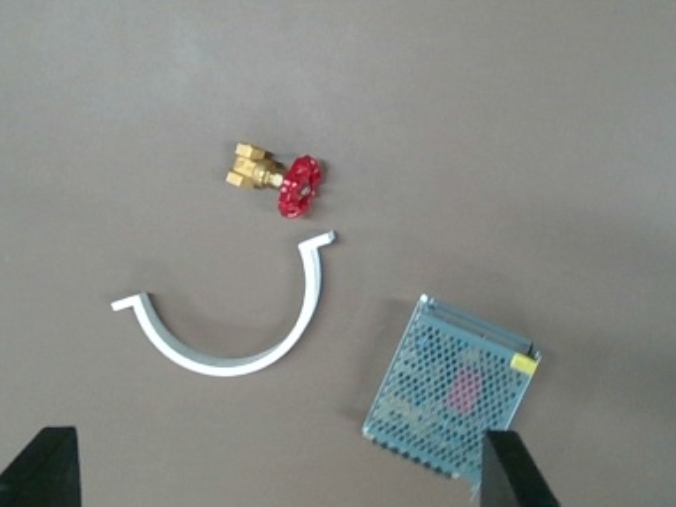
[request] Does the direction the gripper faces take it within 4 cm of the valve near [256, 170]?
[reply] Nope
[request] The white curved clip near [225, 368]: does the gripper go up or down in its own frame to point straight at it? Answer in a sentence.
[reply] For pointing at the white curved clip near [225, 368], the required vertical shift in the end effector's frame is down.
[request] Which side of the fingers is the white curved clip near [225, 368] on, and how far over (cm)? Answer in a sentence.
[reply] Centering the tool tip on the white curved clip near [225, 368] calls for a sideways translation of 7.3 cm left.
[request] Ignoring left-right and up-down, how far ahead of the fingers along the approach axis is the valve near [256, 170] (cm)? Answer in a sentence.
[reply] Along where the gripper points, the separation between its tips and the valve near [256, 170] is 39.5 cm.
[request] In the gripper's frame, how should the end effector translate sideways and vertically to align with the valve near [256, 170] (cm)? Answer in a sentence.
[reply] In the end effector's frame, pointing the fingers straight at the valve near [256, 170] calls for a shift of 4.4 cm left and 5.9 cm up.
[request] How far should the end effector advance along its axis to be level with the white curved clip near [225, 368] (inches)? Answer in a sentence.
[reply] Moving straight along its axis, the tool tip reaches the level of the white curved clip near [225, 368] after 15.9 in.
